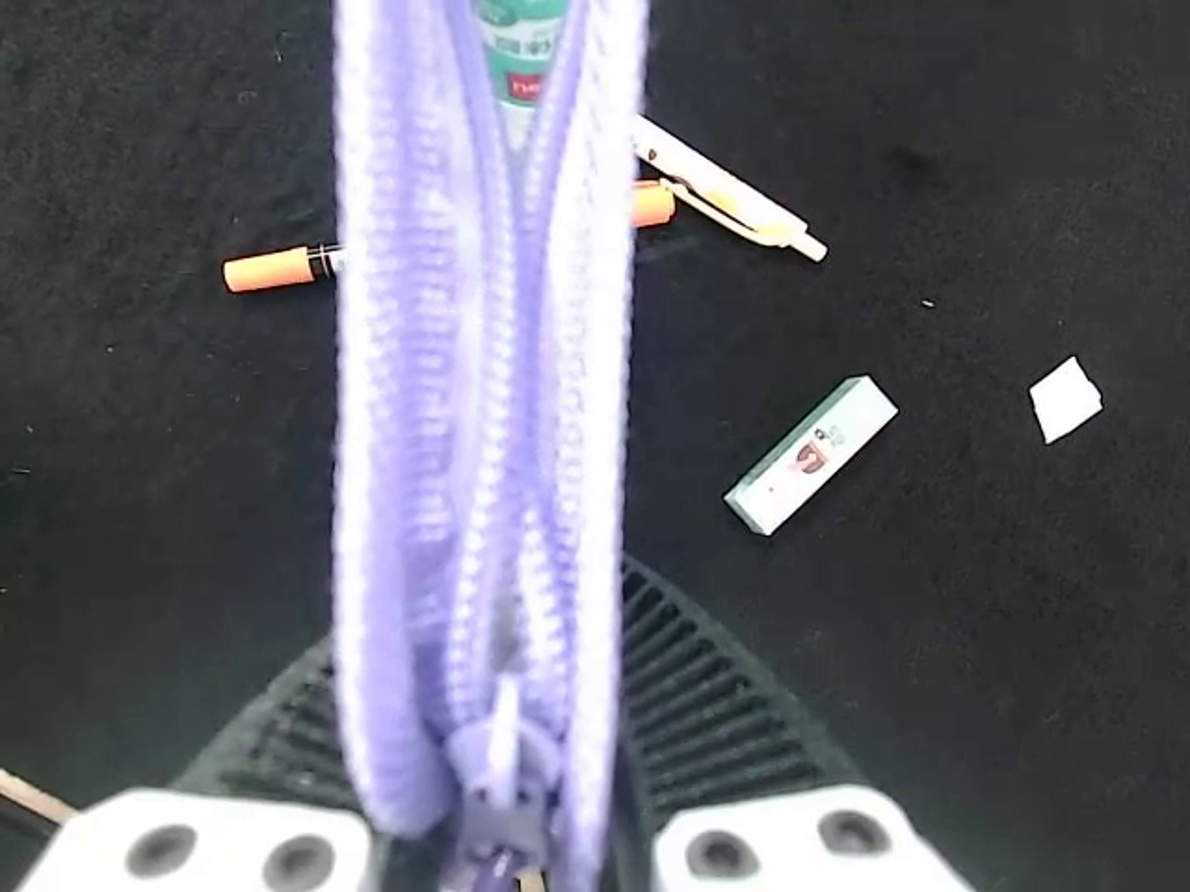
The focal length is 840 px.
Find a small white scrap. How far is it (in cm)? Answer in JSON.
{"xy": [1068, 398], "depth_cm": 29.5}
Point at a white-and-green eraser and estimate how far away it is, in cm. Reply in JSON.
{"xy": [809, 452], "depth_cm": 27.6}
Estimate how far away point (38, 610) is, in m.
0.267
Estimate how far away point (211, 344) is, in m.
0.269
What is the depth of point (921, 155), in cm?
28.9
